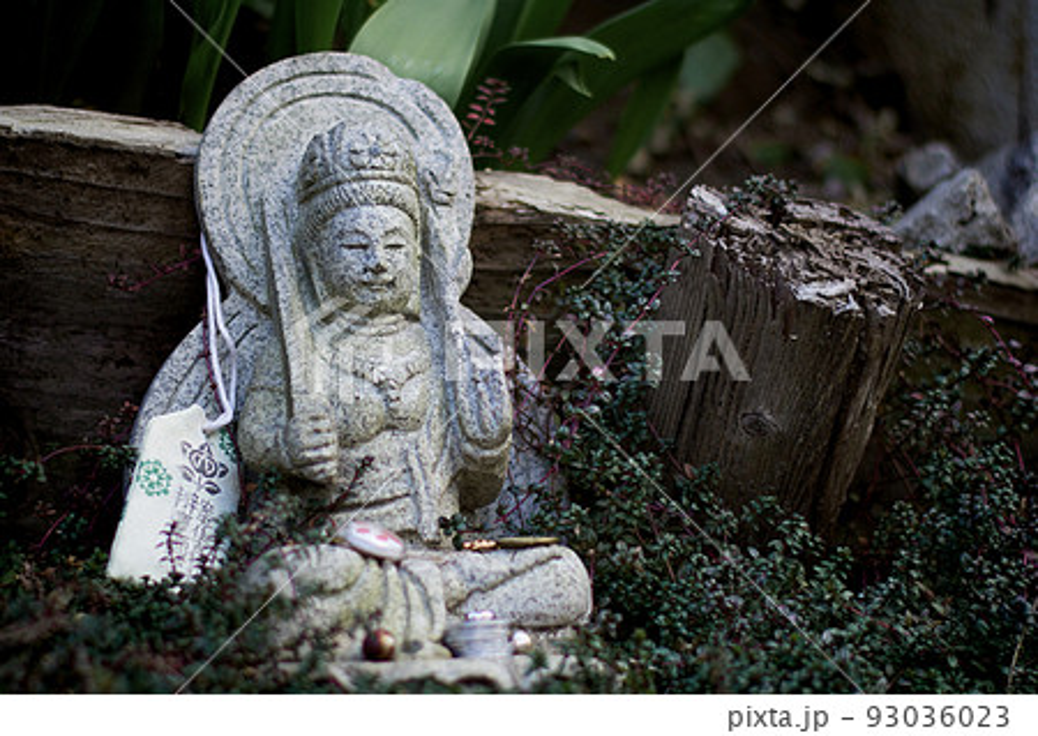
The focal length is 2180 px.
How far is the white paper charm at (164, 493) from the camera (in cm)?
99.9
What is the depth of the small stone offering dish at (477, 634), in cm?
94.4
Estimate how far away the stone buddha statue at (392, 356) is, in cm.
102.3
